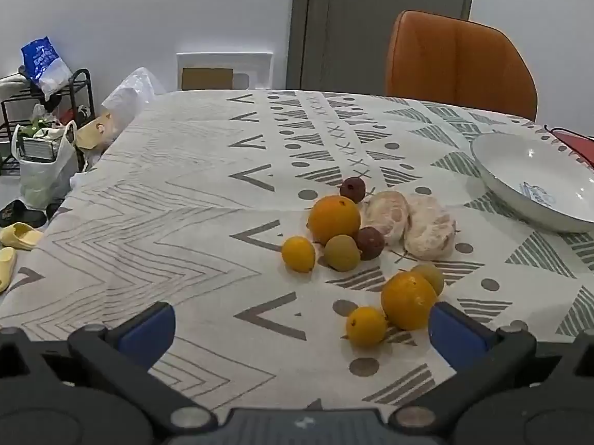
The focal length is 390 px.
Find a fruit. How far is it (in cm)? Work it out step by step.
Position in the image: (359, 242)
Edge pixels: (364, 227), (375, 257)
Size in pixels = √((375 − 364)² + (257 − 227)²) = 32 px
Real size ≈ 2.5 cm
Depth = focal length × real size ÷ size in pixels = 390 × 2.5 ÷ 32 = 30.5 cm
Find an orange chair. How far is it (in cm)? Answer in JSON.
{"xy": [457, 63], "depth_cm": 89.8}
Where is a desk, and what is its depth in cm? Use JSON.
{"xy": [185, 190], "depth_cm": 35.1}
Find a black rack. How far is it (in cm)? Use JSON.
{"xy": [45, 102], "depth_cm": 150.3}
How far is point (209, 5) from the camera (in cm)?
153.3
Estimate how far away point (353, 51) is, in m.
1.731
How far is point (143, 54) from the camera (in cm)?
161.8
